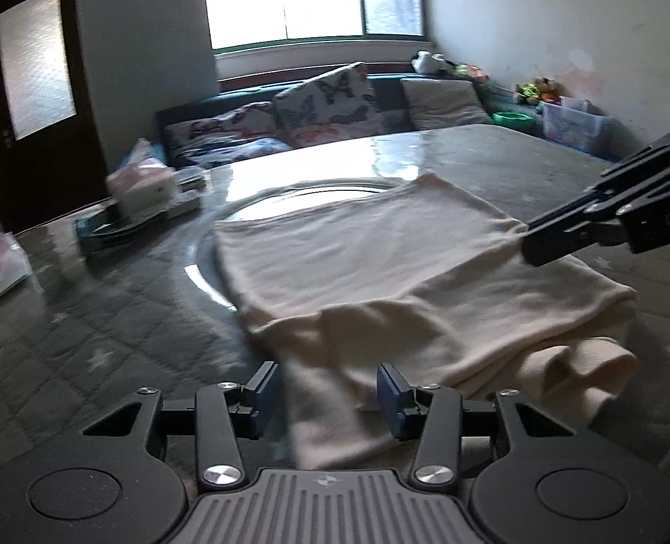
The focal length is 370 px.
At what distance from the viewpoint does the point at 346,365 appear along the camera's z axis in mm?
187

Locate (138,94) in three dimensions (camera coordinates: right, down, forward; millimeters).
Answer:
(-1195, -1098, 1770)

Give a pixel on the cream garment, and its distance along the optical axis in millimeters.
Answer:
[376, 281], 282 millimeters

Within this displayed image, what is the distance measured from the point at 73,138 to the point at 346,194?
2454 millimetres

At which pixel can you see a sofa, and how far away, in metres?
(394, 104), 2.252 metres

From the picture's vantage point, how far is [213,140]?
181.9 cm

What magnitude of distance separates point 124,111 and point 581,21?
2.98 m

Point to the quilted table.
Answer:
(57, 369)

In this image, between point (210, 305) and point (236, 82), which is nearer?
point (210, 305)

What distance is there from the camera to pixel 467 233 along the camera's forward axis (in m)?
0.33

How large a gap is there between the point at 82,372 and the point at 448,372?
0.25 meters

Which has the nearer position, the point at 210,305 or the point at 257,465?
the point at 257,465

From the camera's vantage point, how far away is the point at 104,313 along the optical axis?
27.0 centimetres

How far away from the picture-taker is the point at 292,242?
34.6cm

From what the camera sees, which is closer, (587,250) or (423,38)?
(587,250)

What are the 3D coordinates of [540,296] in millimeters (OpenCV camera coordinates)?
(146, 17, 226)

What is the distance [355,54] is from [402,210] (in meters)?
2.96

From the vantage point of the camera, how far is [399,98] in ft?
7.39

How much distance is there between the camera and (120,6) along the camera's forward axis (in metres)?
1.43

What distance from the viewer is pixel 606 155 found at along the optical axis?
1.65m
